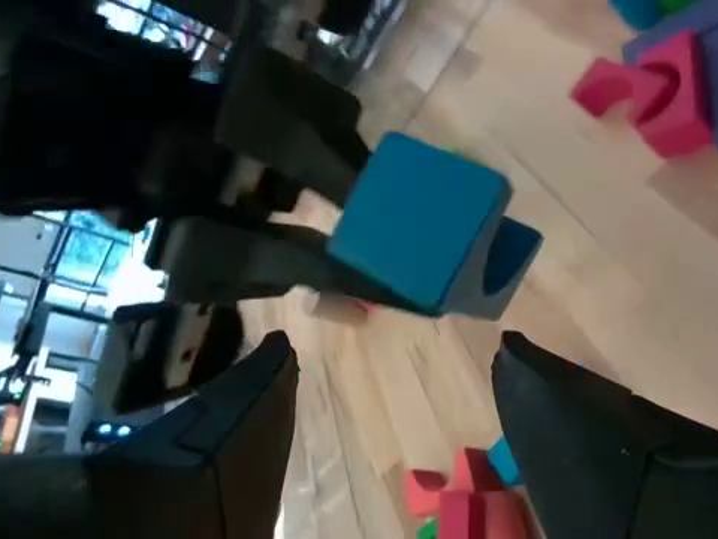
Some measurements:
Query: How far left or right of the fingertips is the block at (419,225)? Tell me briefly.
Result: 0.4 cm right, approximately.
